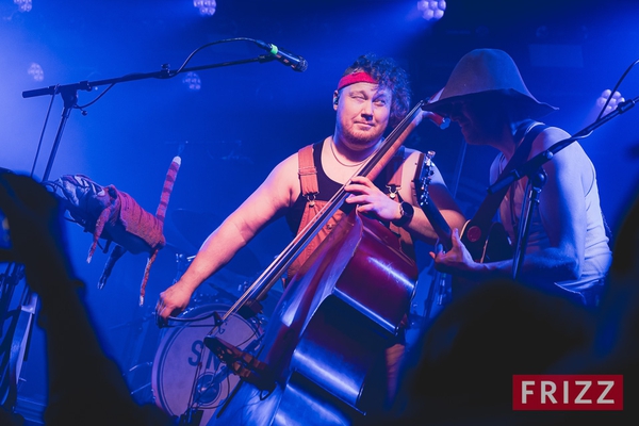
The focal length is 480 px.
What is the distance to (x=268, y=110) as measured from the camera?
7070 millimetres

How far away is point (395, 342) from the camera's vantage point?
7.95ft

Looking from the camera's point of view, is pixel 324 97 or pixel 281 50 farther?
pixel 324 97

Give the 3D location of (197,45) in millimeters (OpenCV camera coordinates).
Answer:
(-1768, -2432, 7004)

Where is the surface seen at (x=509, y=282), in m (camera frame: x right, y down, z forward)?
(0.99, 0.36, 2.51)

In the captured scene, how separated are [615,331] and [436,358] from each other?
1.07 metres

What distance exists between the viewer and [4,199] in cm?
209

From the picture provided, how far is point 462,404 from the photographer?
2818mm

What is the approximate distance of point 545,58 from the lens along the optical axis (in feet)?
18.7

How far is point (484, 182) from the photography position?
6.68 m

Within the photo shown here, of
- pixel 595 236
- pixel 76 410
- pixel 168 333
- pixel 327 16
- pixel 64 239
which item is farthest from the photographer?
pixel 327 16

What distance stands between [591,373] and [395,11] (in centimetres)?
466

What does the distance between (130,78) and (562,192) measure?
3.21 meters

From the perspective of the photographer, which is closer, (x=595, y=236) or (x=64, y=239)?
(x=64, y=239)

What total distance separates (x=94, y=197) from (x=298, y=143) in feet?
12.6

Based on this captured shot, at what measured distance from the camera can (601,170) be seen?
5.68 metres

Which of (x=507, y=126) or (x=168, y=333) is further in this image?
(x=168, y=333)

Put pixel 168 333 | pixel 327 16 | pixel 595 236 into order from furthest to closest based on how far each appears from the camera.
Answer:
pixel 327 16 > pixel 168 333 > pixel 595 236

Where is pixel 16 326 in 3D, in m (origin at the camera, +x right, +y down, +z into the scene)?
(-1.96, 0.73, 3.12)

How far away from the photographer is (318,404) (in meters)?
2.21

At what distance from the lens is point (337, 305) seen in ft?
7.62

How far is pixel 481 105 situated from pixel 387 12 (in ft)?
10.6

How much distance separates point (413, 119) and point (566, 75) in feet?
11.9
